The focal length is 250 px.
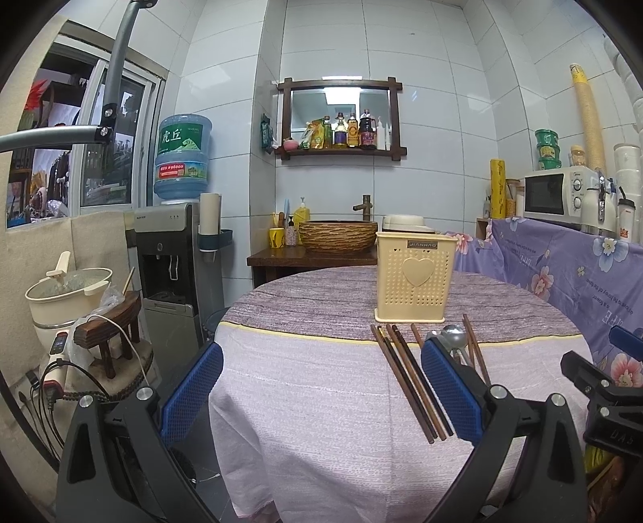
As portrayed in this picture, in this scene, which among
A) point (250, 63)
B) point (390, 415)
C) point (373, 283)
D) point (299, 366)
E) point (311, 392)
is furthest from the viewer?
point (250, 63)

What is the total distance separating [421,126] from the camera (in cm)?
126.2

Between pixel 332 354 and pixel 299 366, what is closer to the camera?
pixel 299 366

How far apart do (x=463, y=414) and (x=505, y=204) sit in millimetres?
1513

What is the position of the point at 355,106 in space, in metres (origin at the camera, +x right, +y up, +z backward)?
(0.203, 1.016, -1.280)

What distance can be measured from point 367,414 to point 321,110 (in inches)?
62.12

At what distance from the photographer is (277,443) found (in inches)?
7.26

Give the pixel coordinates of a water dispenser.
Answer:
[173,258]

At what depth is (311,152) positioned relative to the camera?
1319mm

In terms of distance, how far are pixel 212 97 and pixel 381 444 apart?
1.458 metres

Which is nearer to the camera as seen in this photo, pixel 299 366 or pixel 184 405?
pixel 184 405

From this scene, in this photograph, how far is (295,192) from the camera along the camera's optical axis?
4.723 ft

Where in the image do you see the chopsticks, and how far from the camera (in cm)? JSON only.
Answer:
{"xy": [407, 384], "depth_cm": 25.8}

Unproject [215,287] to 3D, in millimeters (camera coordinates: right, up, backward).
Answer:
(-513, -84, -1107)

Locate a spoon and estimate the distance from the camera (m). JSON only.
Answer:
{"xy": [454, 338], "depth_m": 0.329}

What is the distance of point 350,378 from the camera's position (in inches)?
10.98

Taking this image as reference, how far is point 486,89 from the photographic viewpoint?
110.7 cm

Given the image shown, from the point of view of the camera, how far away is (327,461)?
0.530 feet

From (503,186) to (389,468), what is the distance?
150.2 centimetres

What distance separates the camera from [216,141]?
1018 millimetres

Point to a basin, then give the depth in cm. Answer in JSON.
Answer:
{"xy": [338, 235], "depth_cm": 104.4}

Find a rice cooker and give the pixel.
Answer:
(64, 290)
